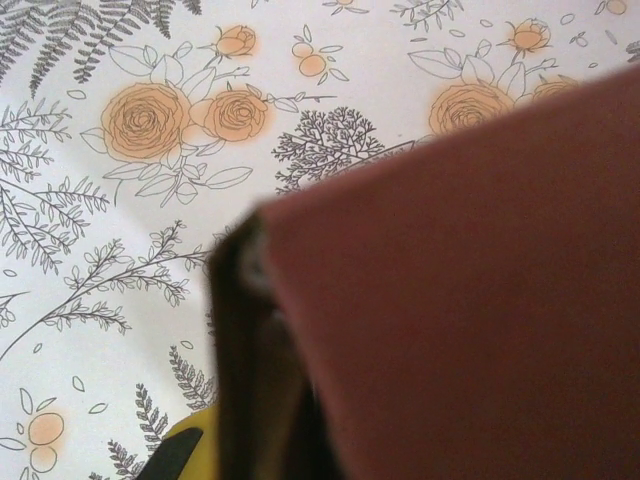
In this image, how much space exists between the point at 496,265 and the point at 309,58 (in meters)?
0.12

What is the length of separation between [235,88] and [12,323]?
13.4cm

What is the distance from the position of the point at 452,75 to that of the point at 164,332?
0.552 feet

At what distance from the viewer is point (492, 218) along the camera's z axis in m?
0.15

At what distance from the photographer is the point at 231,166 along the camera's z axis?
169 mm

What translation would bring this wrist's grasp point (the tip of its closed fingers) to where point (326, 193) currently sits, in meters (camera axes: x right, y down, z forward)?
(-0.001, -0.053, 0.064)

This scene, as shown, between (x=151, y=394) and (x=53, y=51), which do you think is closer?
(x=151, y=394)

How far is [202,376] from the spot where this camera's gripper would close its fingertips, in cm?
7.3

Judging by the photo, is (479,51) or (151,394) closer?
(151,394)

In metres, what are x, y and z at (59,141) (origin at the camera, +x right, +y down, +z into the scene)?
(-0.118, -0.044, 0.172)

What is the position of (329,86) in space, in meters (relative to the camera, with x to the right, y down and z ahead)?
(0.003, -0.071, 0.179)

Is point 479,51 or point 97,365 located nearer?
point 97,365

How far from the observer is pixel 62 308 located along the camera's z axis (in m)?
0.15

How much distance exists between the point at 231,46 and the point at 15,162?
11.0 centimetres

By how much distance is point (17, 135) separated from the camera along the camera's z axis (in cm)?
17.3

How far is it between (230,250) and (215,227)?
0.01 meters

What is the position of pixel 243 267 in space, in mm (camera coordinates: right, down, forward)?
(-31, 10, 151)

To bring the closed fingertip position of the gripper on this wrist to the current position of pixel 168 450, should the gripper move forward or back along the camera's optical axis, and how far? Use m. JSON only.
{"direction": "back", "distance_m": 0.033}

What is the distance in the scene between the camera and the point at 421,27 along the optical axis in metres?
0.19

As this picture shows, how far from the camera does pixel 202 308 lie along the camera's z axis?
15.3 cm

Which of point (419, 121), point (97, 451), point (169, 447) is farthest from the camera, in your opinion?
point (419, 121)

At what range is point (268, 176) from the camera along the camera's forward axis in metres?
0.17

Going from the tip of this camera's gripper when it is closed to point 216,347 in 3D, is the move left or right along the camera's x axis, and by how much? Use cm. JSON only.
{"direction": "left", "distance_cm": 4.3}

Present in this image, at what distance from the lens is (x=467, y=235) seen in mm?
148

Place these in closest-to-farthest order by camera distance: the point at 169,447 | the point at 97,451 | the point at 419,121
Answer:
the point at 169,447, the point at 97,451, the point at 419,121

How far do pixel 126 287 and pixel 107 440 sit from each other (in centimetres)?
5.6

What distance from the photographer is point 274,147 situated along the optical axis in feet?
0.56
